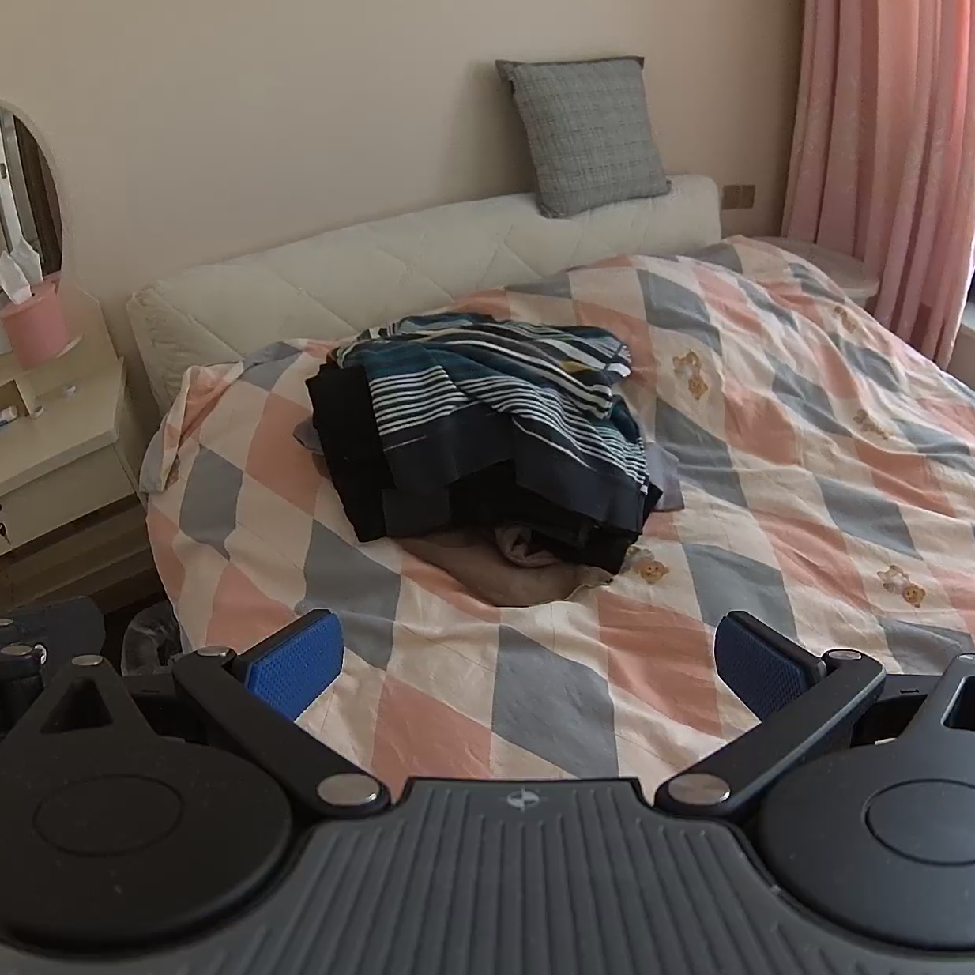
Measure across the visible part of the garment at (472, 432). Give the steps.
Physical size ≈ 43.7 cm
Edges: (312, 412), (645, 455)
Size in the image = sqrt((645 - 312)^2 + (455 - 412)^2) = 336 px
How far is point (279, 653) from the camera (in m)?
0.103
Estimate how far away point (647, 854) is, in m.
0.048
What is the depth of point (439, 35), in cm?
107.2
